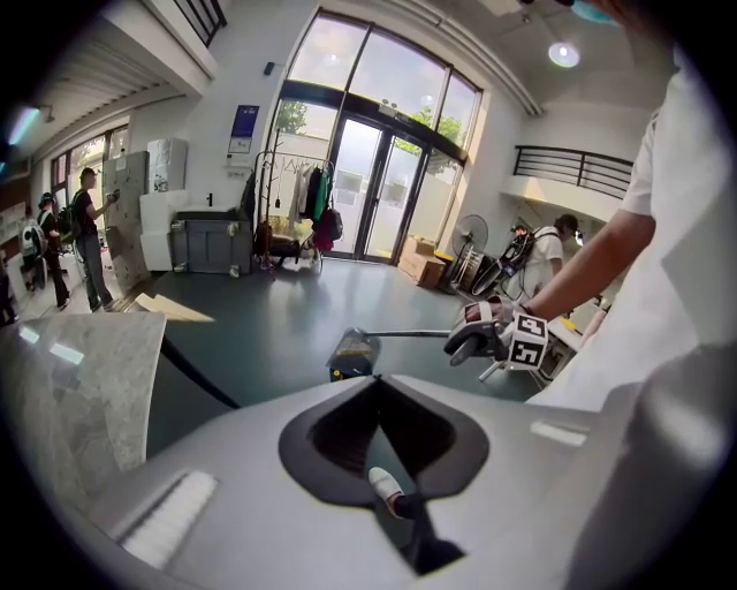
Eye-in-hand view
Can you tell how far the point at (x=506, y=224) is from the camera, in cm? The point at (x=506, y=224) sits about 331.9 cm away.
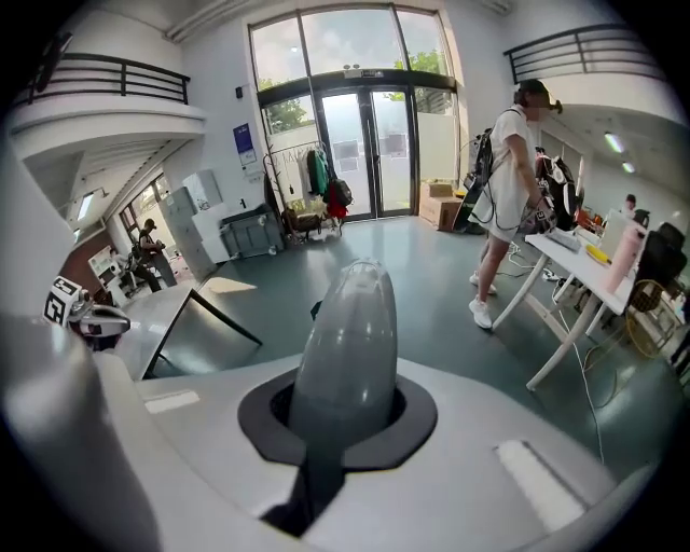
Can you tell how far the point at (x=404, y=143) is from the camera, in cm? The point at (x=404, y=143) sits about 228.3 cm away.
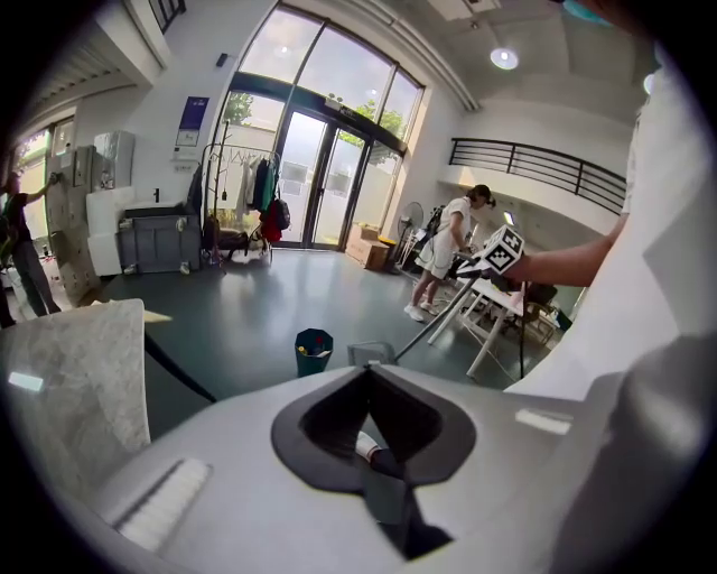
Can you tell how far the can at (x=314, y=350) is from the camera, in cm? The can at (x=314, y=350) sits about 98.9 cm away.
